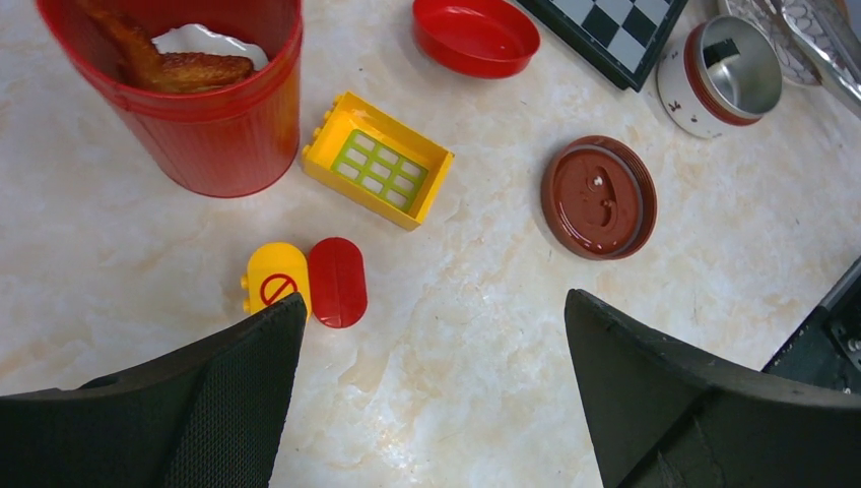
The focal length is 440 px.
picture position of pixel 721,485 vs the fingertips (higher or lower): lower
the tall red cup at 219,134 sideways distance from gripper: 10.8 cm to the left
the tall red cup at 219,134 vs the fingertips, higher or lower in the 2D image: higher
